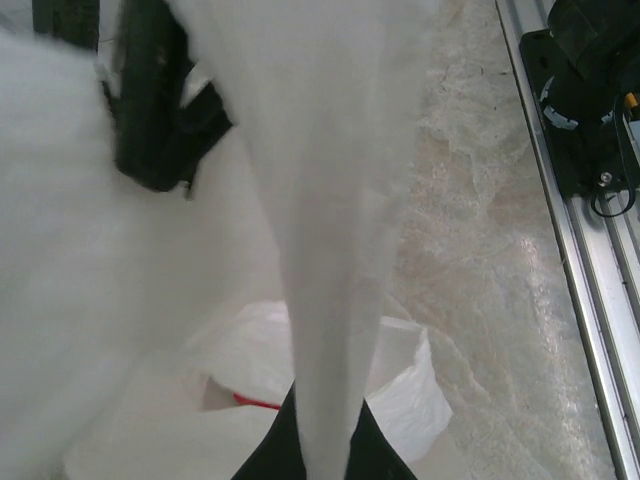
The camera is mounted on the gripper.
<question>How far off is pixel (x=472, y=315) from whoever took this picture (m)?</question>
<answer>0.361 meters.</answer>
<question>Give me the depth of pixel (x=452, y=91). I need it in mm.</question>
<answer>438 millimeters.</answer>
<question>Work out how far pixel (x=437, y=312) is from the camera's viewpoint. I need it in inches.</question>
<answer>14.5 inches.</answer>
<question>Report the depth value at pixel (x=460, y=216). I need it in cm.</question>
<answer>39.1 centimeters.</answer>
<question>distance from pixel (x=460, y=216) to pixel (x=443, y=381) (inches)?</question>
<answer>6.3 inches.</answer>
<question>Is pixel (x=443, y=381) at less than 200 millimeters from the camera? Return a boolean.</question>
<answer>False</answer>
